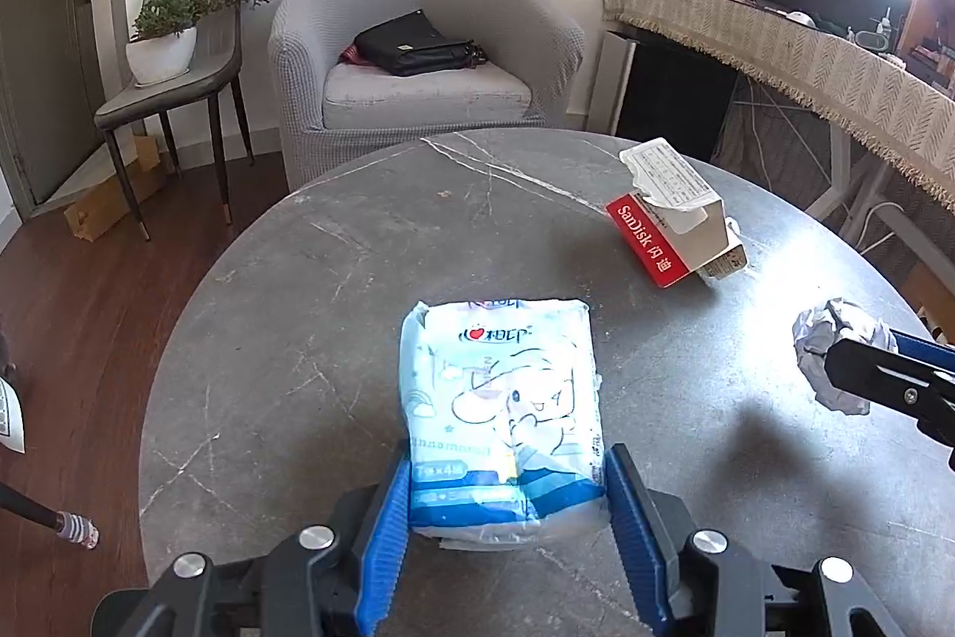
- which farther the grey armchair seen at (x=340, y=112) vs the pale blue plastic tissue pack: the grey armchair
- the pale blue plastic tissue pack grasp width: 5.0 centimetres
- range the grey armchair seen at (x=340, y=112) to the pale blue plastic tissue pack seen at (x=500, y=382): 94.5 centimetres
